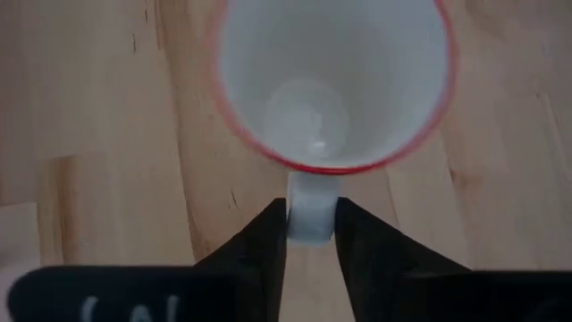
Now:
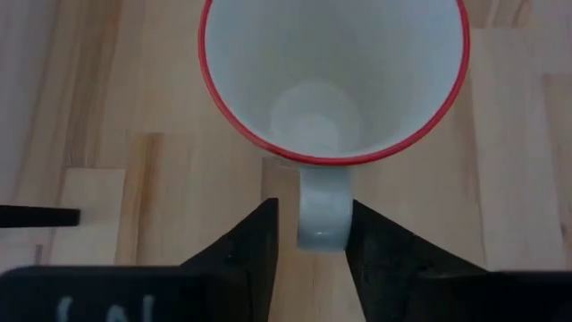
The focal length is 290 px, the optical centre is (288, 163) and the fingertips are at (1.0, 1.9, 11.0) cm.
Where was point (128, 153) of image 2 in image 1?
[36, 183]
